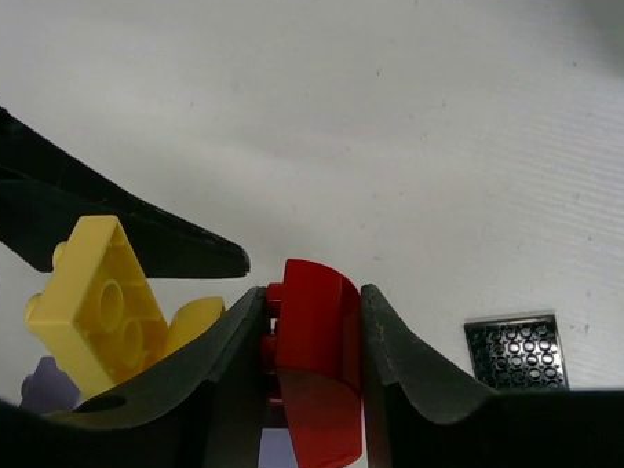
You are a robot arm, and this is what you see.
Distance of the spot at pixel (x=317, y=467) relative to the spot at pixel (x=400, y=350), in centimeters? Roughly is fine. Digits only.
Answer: 8
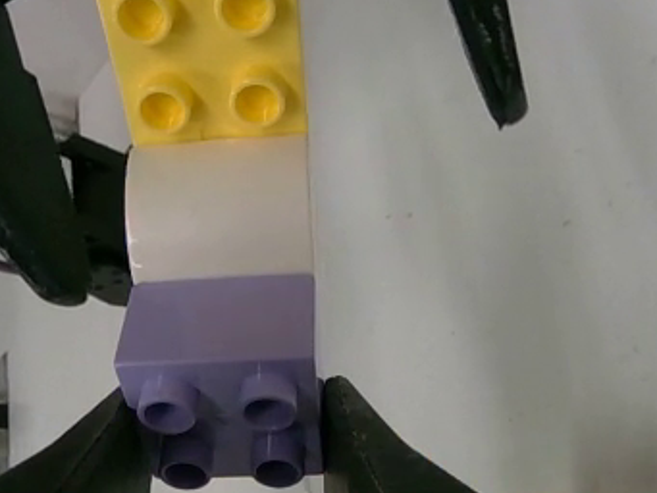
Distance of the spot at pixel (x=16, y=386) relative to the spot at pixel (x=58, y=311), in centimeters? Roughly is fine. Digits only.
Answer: 14
